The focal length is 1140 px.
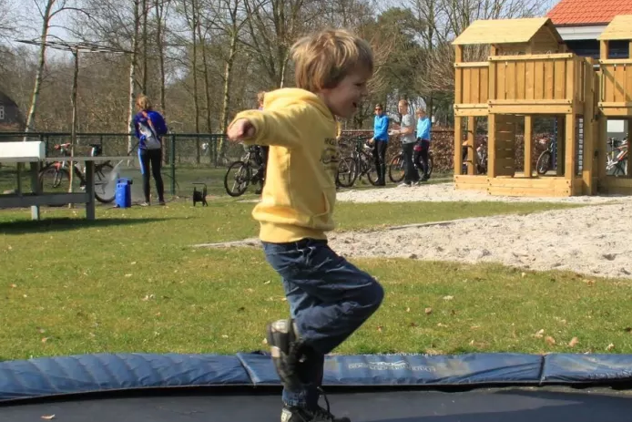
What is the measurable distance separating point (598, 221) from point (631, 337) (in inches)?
187

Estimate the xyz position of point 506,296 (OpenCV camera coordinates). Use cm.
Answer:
(96, 43, 568)

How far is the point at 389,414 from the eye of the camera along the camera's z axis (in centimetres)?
320

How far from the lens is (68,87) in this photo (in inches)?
1109

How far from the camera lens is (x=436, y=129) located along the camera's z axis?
21532 millimetres

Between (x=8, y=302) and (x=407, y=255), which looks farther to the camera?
(x=407, y=255)

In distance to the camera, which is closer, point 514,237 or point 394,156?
point 514,237

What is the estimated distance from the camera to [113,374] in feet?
11.5

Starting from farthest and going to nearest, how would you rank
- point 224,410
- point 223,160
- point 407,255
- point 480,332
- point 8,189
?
point 223,160 > point 8,189 > point 407,255 > point 480,332 > point 224,410

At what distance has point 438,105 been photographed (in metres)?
29.0

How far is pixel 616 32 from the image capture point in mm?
13943

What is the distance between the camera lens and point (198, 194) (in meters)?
12.7

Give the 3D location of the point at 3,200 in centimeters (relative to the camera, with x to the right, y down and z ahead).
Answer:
(-259, -8, 983)

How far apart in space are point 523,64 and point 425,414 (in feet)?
36.0

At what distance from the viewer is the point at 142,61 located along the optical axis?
918 inches

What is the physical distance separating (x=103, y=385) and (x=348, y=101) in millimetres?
1202

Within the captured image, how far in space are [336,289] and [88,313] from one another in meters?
2.68

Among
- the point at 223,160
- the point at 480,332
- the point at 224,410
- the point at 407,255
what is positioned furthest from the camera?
the point at 223,160

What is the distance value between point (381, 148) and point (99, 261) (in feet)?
30.6

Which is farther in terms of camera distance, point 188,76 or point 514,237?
point 188,76

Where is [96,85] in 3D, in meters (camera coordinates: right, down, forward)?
(-5.25, -3.03, 28.15)

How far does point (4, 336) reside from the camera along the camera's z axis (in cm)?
470

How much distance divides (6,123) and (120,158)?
72.8ft
